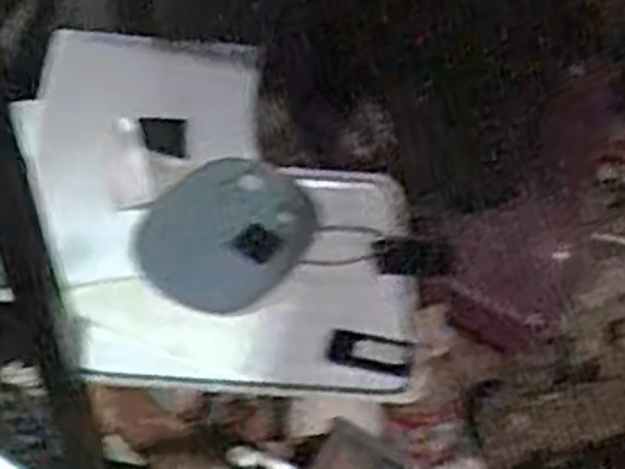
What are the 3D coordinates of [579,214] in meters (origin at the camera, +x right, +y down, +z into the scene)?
(0.332, -0.025, 1.276)

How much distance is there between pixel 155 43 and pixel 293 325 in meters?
0.290

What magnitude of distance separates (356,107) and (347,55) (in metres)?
0.104

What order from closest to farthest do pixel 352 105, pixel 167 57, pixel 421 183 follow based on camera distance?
pixel 167 57
pixel 421 183
pixel 352 105

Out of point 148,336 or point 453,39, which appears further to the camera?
point 453,39

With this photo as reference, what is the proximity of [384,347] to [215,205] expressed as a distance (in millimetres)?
223

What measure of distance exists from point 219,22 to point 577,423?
51.0 cm

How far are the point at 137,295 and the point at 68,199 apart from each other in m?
0.114

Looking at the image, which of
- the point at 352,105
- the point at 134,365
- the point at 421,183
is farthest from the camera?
the point at 352,105

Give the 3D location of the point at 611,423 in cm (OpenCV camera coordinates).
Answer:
(28.7, 18.2, 97.7)

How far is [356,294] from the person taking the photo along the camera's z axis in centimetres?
92.0

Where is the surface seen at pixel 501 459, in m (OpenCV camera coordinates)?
(0.171, 0.204, 0.917)

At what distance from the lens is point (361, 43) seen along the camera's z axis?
3.521 ft

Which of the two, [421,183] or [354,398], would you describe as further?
[421,183]

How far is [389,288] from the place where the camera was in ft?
3.066

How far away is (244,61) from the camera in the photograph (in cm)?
100.6

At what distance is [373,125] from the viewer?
1.213 metres

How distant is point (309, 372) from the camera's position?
0.862 meters

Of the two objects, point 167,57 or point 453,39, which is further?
point 453,39

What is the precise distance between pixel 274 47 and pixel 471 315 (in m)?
0.331

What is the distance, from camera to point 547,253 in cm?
101.1

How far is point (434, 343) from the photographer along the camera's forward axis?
0.932 meters

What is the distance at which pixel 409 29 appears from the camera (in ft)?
3.505
